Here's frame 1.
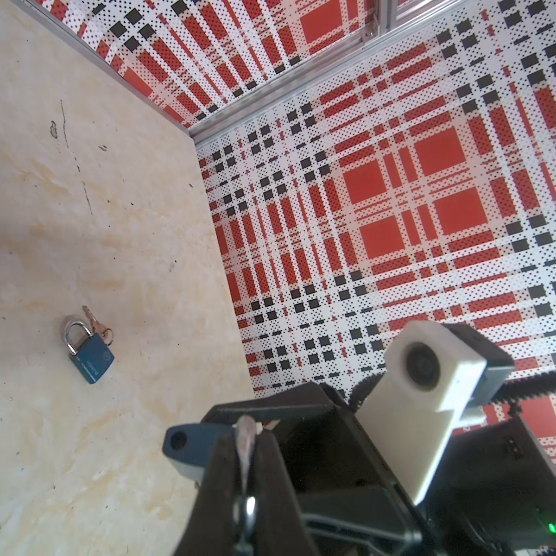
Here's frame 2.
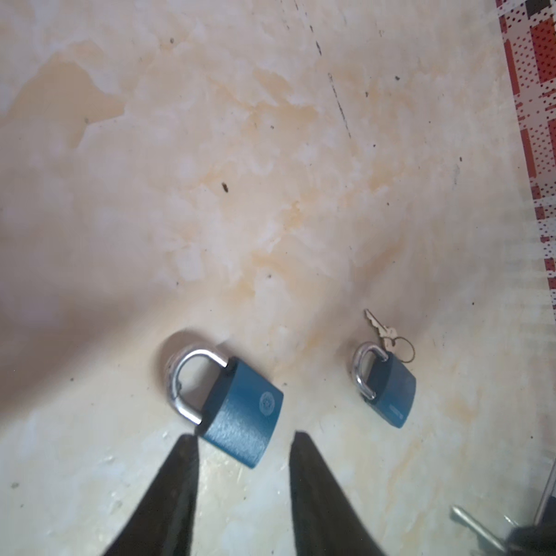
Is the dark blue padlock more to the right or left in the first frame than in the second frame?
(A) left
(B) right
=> (A)
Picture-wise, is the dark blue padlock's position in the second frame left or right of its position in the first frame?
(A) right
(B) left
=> (A)
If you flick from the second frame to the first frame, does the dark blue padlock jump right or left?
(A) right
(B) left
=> (B)
